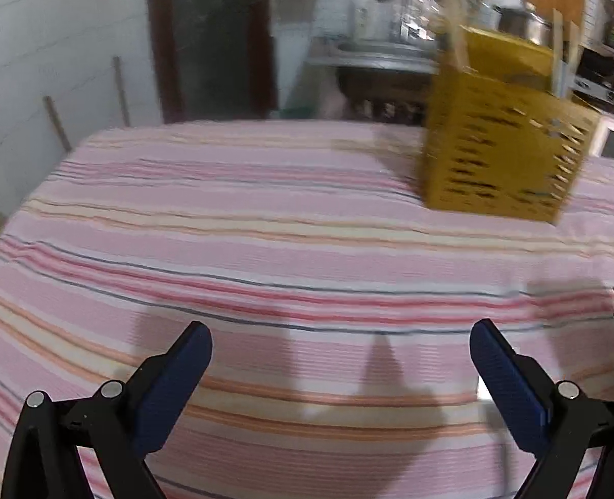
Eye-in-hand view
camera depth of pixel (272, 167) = 314 mm
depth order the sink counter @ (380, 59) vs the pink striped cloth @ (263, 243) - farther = the sink counter
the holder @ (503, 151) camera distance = 217 mm
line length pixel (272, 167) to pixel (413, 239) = 160 mm
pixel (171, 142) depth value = 366 mm
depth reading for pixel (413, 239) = 240 mm
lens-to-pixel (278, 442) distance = 139 mm
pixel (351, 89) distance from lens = 960 mm
